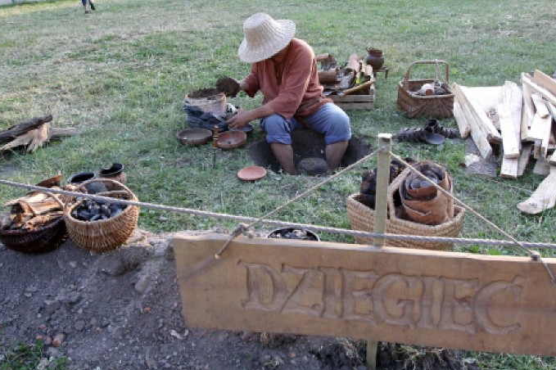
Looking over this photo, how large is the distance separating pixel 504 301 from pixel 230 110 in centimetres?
385

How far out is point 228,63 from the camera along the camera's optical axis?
7771 mm

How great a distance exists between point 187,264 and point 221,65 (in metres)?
6.03

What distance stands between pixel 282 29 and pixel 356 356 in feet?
9.88

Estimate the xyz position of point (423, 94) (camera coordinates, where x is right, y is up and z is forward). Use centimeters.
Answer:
(167, 104, 545)

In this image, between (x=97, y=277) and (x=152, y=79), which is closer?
(x=97, y=277)

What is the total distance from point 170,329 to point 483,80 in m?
5.48

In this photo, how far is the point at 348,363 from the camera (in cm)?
248

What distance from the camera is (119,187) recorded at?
11.1ft

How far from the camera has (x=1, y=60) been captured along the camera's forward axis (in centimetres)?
886

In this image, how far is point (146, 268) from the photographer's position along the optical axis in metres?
3.01

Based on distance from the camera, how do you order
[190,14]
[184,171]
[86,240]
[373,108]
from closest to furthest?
1. [86,240]
2. [184,171]
3. [373,108]
4. [190,14]

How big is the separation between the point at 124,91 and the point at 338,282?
5.70 meters

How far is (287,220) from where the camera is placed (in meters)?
3.65

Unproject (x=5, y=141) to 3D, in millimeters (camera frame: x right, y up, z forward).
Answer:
(-2867, 462, 4990)

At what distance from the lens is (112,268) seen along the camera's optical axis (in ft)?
9.74

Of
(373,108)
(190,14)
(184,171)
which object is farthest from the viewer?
(190,14)

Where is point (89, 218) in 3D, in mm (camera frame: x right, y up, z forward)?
(-1196, -209, 3034)

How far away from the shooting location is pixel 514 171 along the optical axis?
4090 millimetres

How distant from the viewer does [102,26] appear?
1134 cm

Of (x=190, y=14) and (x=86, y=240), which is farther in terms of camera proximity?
(x=190, y=14)

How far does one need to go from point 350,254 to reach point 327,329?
1.31ft
